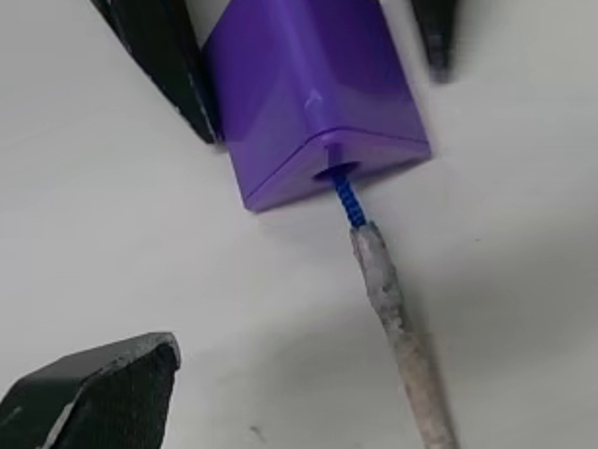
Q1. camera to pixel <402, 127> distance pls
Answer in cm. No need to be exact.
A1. around 12 cm

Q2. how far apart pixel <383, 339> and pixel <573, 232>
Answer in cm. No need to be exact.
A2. around 4 cm

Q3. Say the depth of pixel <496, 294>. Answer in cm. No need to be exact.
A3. around 12 cm

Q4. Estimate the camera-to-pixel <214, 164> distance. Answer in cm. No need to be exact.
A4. around 13 cm

